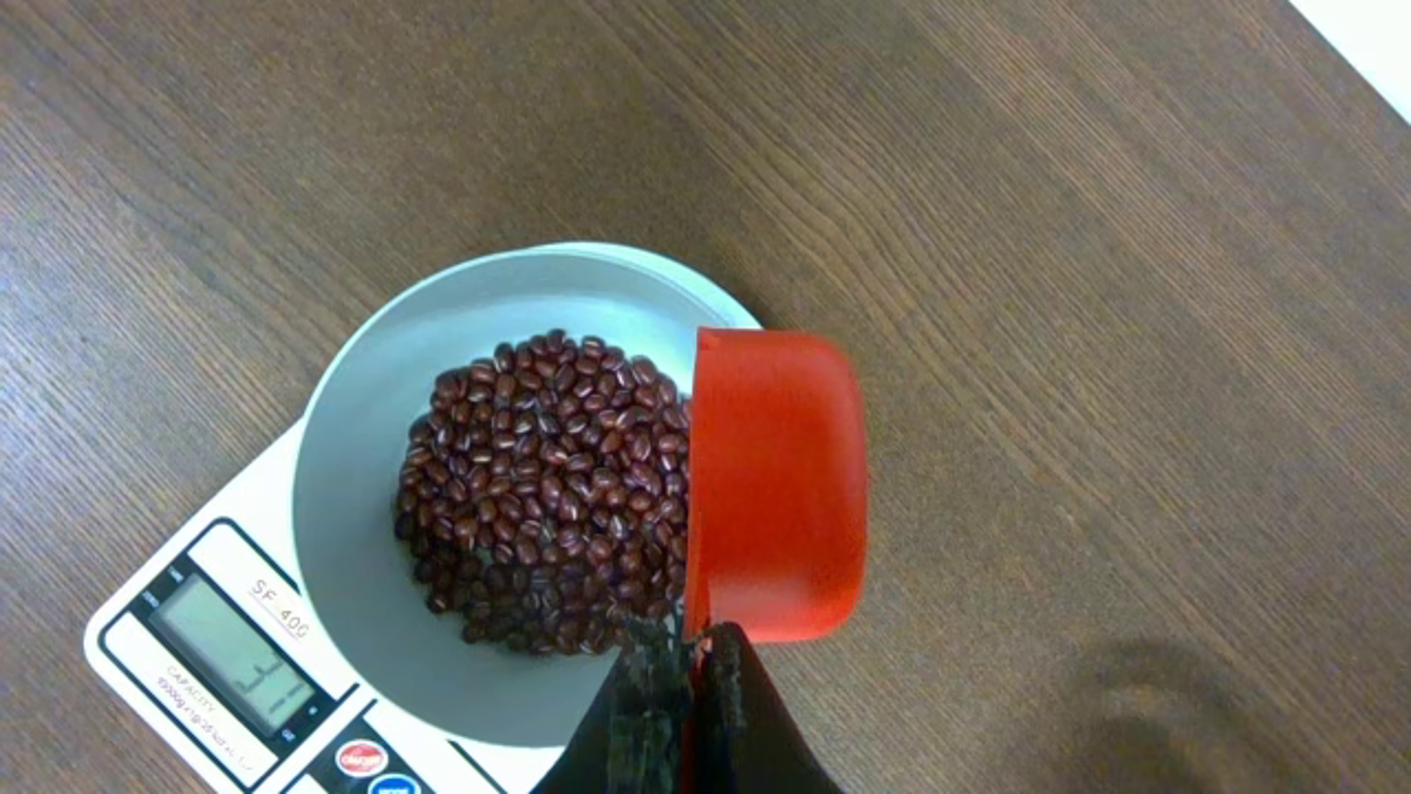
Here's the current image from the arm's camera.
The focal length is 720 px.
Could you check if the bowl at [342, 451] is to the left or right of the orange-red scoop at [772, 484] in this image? left
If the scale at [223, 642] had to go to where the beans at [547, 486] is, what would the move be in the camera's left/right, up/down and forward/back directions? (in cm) 10.3 to the right, 5.0 up, 1.3 back
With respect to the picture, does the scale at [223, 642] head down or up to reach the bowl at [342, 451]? up
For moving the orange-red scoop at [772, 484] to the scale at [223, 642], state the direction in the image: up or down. down
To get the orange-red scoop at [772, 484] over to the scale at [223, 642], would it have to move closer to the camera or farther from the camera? farther
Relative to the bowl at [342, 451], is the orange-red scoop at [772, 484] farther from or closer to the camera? closer
